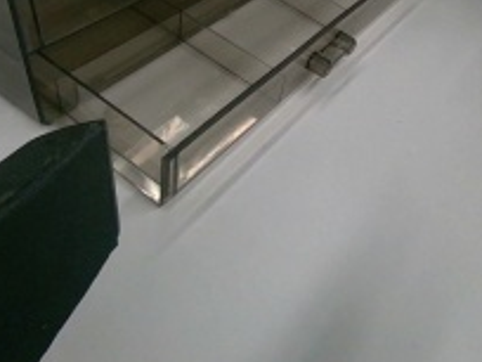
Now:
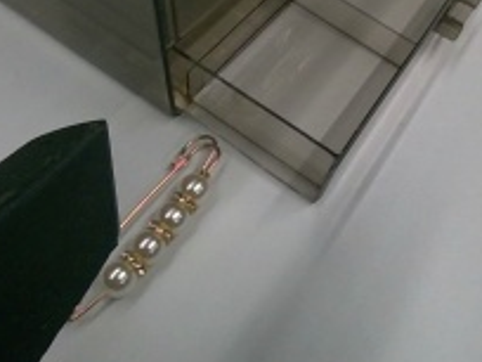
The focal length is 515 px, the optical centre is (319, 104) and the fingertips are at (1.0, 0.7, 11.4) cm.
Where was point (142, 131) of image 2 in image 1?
[11, 136]
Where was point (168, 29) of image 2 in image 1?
[29, 30]
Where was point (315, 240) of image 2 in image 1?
[156, 239]
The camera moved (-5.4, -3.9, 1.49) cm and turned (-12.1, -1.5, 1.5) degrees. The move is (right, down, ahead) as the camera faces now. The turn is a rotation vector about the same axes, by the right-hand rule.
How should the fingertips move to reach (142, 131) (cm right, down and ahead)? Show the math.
Same point in image 1: (11, 136)
Lens distortion: small
Corrected for the turn = (11, 136) rotated by (12.1, 1.5, -1.5) degrees = (26, 35)
Parallax in x = 26 − 142 = -116 px
Pixels from centre = 26 − 319 = -293 px
Depth = (focal length × move right − pixels from centre × move ahead) ÷ parallax = (515 × (-5.4) − (-293) × 1.49) ÷ (-116) = (-2781 − (-436.57)) ÷ (-116) = -2344.43 ÷ (-116) = 20.2 cm
Right of the camera = (x − centre x) × depth ÷ focal length = (142 − 319) × 20.2 ÷ 515 = -6.9 cm
Down from the camera = (y − centre y) × depth ÷ focal length = (131 − 104) × 20.2 ÷ 515 = 1.1 cm
Offset = (right, down, depth) − fingertips = (-6.9, 1.1, 20.2) − (1.0, 0.7, 11.4) = (-7.9, 0.4, 8.8) cm
Between the fingers? no
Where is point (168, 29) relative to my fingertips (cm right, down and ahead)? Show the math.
Same point in image 1: (29, 30)
Lens distortion: small
Corrected for the turn = (29, 30) rotated by (12.1, 1.5, -1.5) degrees = (28, -76)
Parallax in x = 28 − 168 = -140 px
Pixels from centre = 28 − 319 = -291 px
Depth = (focal length × move right − pixels from centre × move ahead) ÷ parallax = (515 × (-5.4) − (-291) × 1.49) ÷ (-140) = (-2781 − (-433.59)) ÷ (-140) = -2347.41 ÷ (-140) = 16.8 cm
Right of the camera = (x − centre x) × depth ÷ focal length = (168 − 319) × 16.8 ÷ 515 = -4.9 cm
Down from the camera = (y − centre y) × depth ÷ focal length = (29 − 104) × 16.8 ÷ 515 = -2.4 cm
Offset = (right, down, depth) − fingertips = (-4.9, -2.4, 16.8) − (1.0, 0.7, 11.4) = (-5.9, -3.1, 5.4) cm
Between the fingers? no
